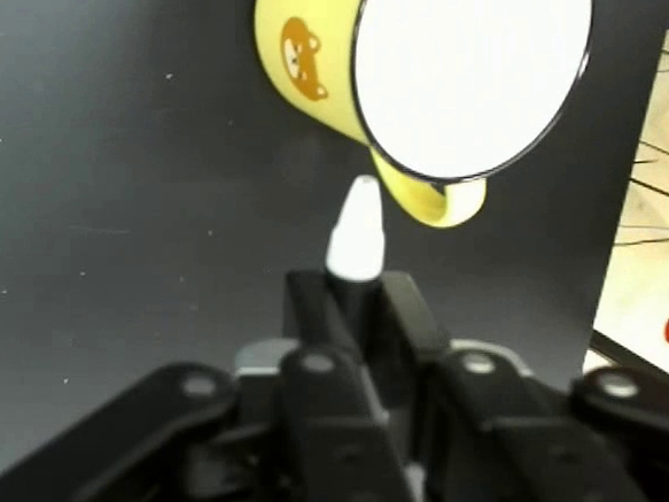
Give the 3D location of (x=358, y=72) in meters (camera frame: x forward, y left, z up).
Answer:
(0.260, -0.007, 0.054)

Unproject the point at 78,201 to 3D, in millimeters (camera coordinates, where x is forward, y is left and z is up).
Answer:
(318, 100, 19)

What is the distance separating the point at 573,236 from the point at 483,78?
0.198 meters

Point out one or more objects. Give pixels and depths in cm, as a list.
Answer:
- cup (324,5): 27.3 cm

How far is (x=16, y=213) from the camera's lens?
0.307m

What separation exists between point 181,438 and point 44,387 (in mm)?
256

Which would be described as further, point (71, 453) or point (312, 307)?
point (312, 307)

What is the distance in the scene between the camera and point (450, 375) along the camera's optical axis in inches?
5.15

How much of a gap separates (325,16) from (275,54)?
0.145 feet

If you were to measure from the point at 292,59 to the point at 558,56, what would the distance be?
0.089 m

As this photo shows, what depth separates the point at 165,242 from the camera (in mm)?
345

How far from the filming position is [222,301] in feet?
1.214

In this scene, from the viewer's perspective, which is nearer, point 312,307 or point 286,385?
point 286,385

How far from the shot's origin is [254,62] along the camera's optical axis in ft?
1.099

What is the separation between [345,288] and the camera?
0.164m

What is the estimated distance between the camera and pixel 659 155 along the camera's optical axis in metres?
1.579

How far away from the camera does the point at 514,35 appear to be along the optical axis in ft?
0.936

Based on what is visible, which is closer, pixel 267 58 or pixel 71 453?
pixel 71 453
